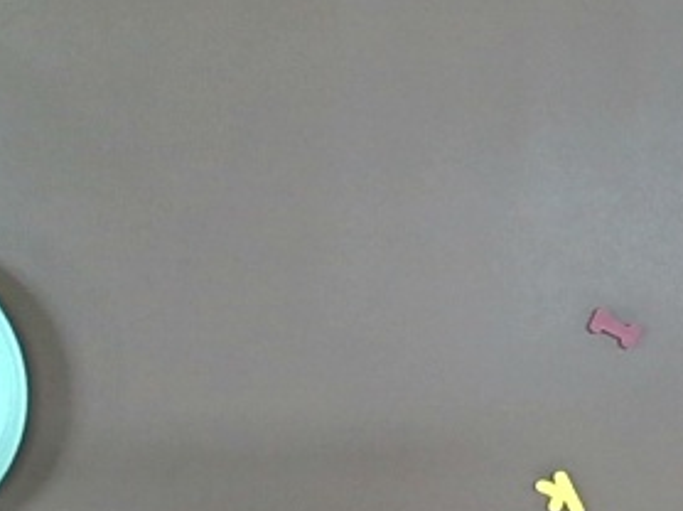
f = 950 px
- At what distance from the camera does the spot at (605, 450) appear (mm)? Leave out the unit.
= 574
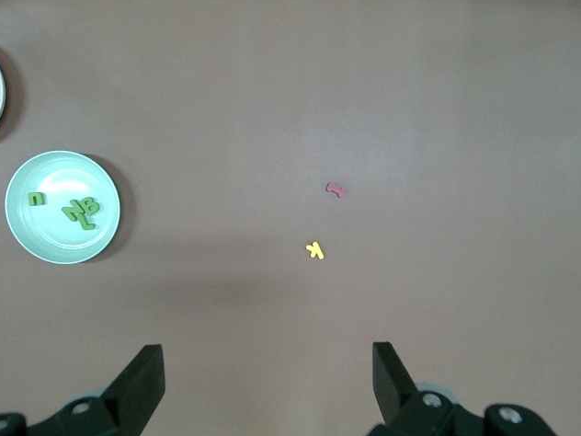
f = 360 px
- At what distance from the camera does the spot at (432, 362) appear (mm)? Leave out the unit.
= 633
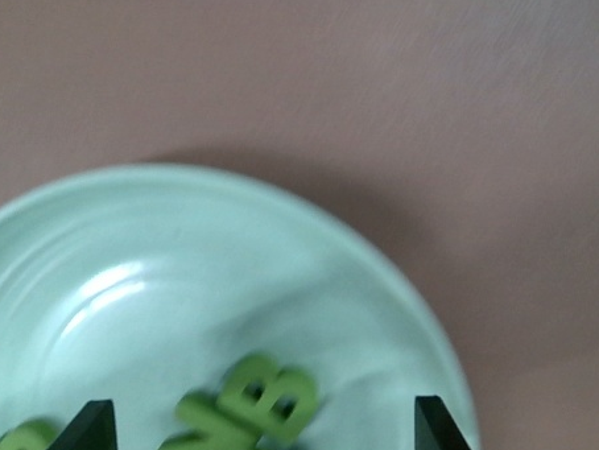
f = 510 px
- At what distance from the camera does the spot at (300, 112) appear (mm)? Leave out the unit.
= 175
